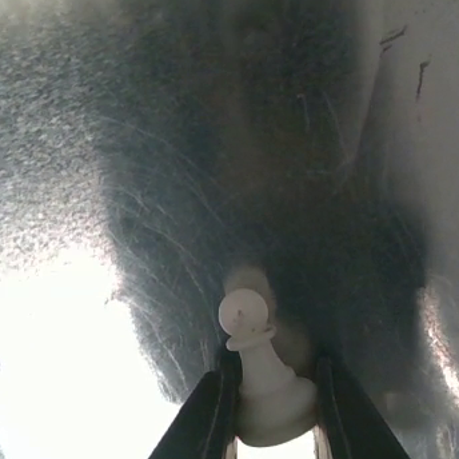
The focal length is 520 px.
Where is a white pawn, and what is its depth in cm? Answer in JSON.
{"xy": [278, 399], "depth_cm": 9.0}
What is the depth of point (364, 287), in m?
0.092
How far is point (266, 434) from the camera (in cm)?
8.9
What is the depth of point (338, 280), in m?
0.092
